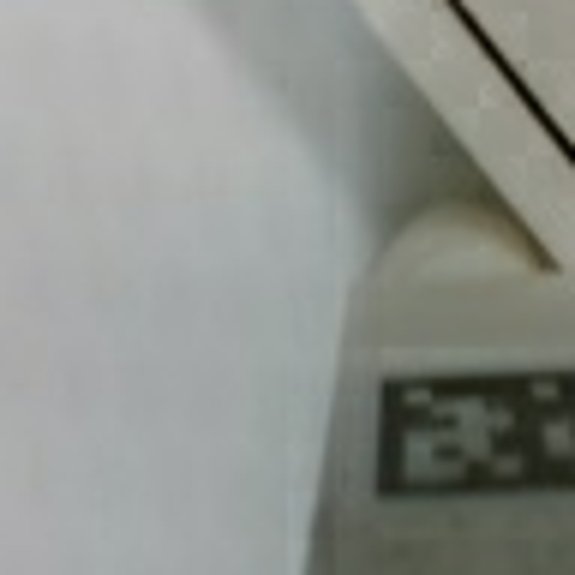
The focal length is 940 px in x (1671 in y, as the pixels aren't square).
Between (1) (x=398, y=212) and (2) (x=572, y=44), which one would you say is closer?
(2) (x=572, y=44)

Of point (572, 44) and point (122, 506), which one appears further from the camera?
point (122, 506)

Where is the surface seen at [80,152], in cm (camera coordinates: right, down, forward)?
(-3.0, -1.1, 14.6)

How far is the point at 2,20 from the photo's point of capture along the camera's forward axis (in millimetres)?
145

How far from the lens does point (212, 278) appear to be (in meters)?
0.145

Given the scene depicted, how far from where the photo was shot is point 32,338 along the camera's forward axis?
15.0 centimetres

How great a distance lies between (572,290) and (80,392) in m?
0.076

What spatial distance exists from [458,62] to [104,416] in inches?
2.60

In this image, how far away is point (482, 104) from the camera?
0.112 meters

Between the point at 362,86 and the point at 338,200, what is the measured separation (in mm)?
10

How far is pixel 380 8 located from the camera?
4.42 inches

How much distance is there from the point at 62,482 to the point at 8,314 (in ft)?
0.053

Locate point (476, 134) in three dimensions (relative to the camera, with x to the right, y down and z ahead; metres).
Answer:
(0.023, -0.010, 0.112)

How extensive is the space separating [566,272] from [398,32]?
0.026 m

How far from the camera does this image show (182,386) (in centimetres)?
14.7

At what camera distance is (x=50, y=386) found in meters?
0.150

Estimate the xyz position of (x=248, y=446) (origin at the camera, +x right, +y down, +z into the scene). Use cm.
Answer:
(-0.6, 1.4, 14.7)

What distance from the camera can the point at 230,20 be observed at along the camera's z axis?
141 millimetres

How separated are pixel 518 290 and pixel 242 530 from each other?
0.174 ft

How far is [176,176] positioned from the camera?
14.4cm
